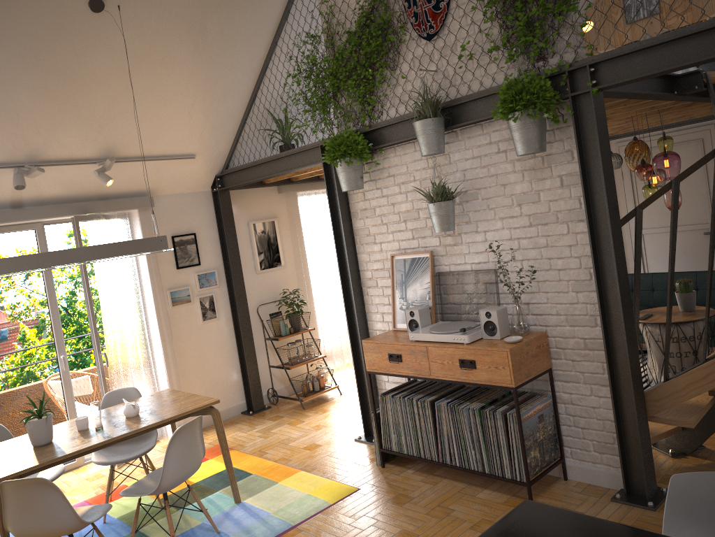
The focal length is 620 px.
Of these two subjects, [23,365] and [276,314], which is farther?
[276,314]

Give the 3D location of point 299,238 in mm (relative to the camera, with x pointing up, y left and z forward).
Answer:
(40, 680, 7218)

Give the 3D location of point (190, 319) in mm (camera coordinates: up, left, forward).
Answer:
(-775, 1686, 6238)

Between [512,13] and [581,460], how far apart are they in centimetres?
278

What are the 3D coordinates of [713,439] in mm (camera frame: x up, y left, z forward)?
(-1338, -2416, 4201)

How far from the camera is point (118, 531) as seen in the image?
417 cm

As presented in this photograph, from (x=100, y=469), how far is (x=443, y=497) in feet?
10.6

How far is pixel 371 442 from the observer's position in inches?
200

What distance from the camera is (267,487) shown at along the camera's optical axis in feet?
14.7

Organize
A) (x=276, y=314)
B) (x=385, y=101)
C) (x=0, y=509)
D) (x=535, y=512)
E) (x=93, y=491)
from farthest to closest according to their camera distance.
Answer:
1. (x=276, y=314)
2. (x=93, y=491)
3. (x=385, y=101)
4. (x=0, y=509)
5. (x=535, y=512)

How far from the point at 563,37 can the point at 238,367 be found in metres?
4.61

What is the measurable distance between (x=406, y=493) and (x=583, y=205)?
86.0 inches

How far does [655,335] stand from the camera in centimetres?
523

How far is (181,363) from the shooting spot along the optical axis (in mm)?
6140

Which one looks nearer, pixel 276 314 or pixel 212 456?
pixel 212 456

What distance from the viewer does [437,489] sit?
4088 millimetres

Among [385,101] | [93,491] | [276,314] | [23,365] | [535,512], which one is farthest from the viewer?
[276,314]

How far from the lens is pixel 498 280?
13.1ft

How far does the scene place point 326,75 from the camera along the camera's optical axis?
4943 millimetres

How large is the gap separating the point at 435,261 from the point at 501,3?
1789 millimetres

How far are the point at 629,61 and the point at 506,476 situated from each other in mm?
2493

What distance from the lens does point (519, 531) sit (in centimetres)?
173

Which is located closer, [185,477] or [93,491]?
[185,477]
